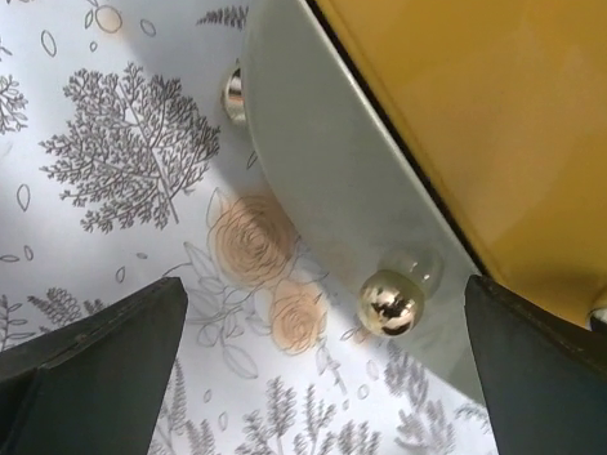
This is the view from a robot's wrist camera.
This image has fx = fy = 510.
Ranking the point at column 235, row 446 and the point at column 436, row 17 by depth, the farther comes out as the point at column 235, row 446.
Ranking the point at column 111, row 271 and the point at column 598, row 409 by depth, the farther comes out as the point at column 111, row 271.
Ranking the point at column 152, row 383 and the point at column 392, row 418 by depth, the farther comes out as the point at column 392, row 418.
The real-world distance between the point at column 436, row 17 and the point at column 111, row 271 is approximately 13.5 cm.
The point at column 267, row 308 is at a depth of 21.6 cm.
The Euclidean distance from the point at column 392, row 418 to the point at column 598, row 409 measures 19.7 cm.
